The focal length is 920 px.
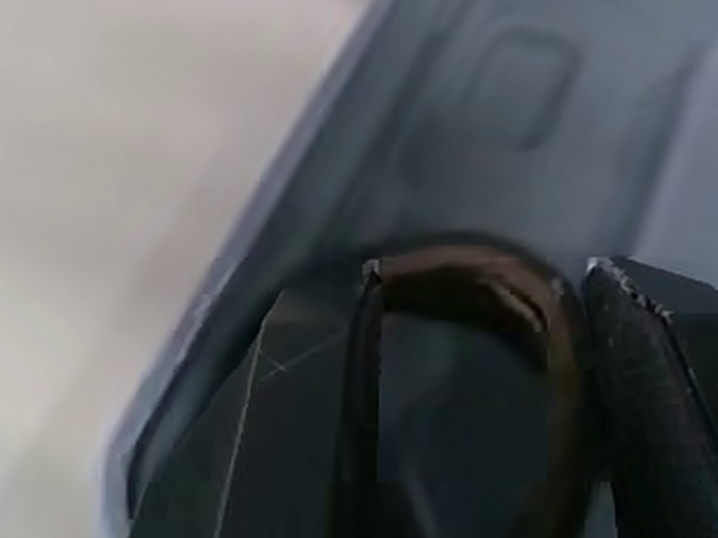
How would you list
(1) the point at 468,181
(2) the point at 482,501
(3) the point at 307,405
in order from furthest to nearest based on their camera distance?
(1) the point at 468,181 → (2) the point at 482,501 → (3) the point at 307,405

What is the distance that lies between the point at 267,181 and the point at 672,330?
51 millimetres

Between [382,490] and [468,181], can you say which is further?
[468,181]

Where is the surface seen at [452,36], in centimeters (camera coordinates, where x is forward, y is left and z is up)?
(12.6, -1.3, 3.3)

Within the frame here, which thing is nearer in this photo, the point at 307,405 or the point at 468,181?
the point at 307,405

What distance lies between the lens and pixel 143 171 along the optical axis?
0.13 m

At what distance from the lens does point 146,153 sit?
0.421 ft

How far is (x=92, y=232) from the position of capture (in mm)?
123

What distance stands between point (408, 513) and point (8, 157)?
76 mm

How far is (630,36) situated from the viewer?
13.0 cm

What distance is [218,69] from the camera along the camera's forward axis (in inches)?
5.30

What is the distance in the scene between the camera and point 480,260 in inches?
4.14

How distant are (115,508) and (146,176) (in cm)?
5.1

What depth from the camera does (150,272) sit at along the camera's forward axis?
0.392 ft

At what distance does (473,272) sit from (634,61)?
0.05 meters

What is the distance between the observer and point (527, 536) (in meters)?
0.09

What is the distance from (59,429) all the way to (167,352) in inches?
0.95

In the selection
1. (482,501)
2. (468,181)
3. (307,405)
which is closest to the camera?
(307,405)

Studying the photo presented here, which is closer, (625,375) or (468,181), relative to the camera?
(625,375)

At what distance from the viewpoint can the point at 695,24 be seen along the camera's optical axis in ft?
0.43

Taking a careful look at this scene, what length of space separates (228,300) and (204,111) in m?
0.04

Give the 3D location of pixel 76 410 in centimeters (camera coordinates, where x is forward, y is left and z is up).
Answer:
(11.2, 3.4, -1.7)

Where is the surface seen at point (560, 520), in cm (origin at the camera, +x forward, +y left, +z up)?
(9.0, -2.0, -2.5)
